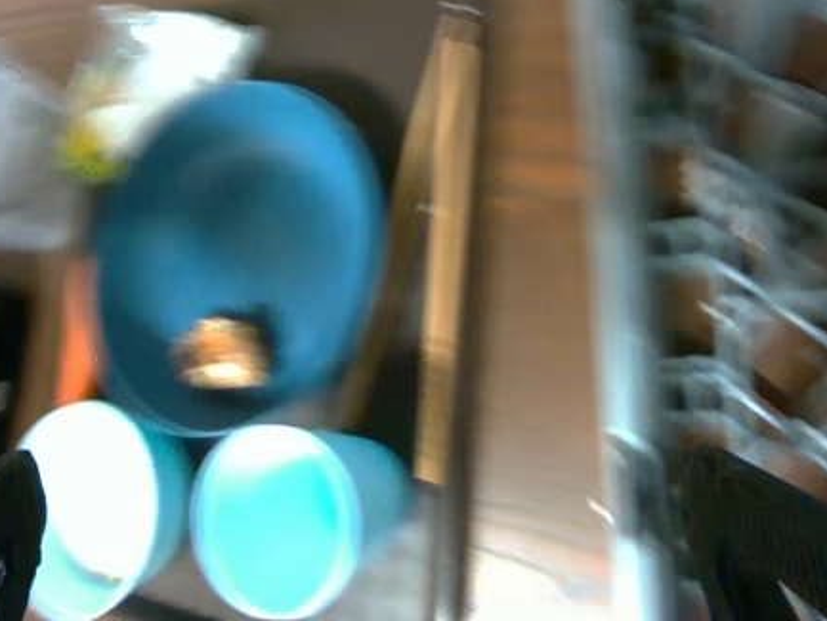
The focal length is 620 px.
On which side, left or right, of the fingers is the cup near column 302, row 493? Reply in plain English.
That's left.
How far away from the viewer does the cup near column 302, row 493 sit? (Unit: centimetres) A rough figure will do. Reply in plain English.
It's roughly 31cm from the lens.
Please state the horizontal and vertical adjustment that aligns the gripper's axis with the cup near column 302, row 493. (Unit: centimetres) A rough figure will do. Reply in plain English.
Move 3cm left and 16cm down.
